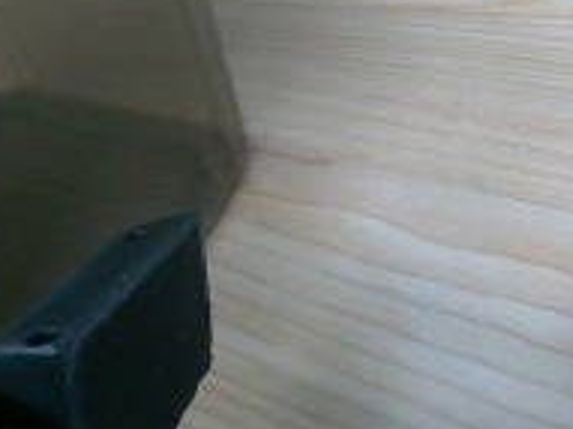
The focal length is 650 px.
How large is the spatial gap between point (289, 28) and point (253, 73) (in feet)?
0.087

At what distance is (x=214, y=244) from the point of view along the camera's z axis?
18.5 centimetres

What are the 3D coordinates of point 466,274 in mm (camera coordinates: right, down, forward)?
(45, 15, 157)

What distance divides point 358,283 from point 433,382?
0.033 meters

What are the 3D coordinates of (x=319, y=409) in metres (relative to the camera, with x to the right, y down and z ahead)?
(0.008, 0.043, 0.145)

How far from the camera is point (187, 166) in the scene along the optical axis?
0.183m

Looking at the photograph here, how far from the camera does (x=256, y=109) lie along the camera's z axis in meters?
0.217

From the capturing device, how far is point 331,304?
162 mm

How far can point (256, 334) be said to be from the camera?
16.2 centimetres

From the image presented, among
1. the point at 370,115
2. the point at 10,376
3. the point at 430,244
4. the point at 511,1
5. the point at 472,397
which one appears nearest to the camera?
the point at 10,376

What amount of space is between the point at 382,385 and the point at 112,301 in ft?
0.284

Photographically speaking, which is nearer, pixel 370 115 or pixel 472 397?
pixel 472 397

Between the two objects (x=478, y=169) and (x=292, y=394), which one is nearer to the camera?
(x=292, y=394)

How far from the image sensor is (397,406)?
5.52 inches

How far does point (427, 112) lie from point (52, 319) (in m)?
0.149

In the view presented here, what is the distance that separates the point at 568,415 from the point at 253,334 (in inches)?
2.98

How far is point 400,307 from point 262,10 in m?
0.146

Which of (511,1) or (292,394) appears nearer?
(292,394)

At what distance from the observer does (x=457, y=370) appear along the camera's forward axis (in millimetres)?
142

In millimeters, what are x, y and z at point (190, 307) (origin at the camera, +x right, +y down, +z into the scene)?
(-12, 13, 91)

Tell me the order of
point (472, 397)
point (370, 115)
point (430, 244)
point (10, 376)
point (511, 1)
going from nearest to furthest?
point (10, 376) < point (472, 397) < point (430, 244) < point (370, 115) < point (511, 1)

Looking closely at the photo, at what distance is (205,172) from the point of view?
0.618ft

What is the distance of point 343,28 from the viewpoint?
0.235 meters
